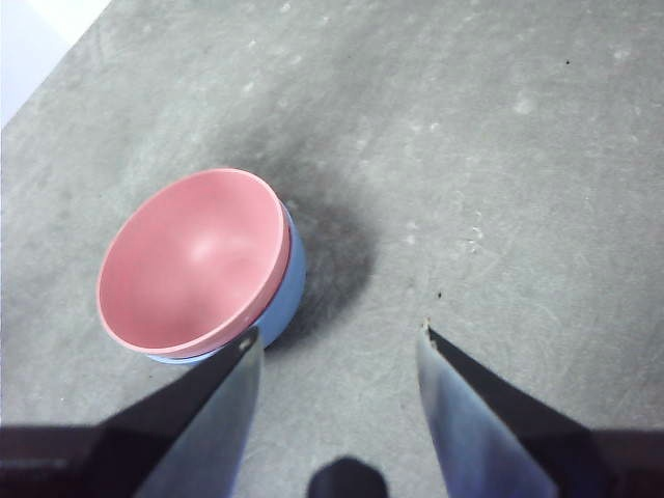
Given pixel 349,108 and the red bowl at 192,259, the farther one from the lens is pixel 349,108.
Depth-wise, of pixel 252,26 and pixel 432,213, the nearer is pixel 432,213.
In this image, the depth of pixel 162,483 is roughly 7.2 centimeters.
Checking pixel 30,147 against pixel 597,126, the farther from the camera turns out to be pixel 30,147.
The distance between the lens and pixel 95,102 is 69.0 centimeters.
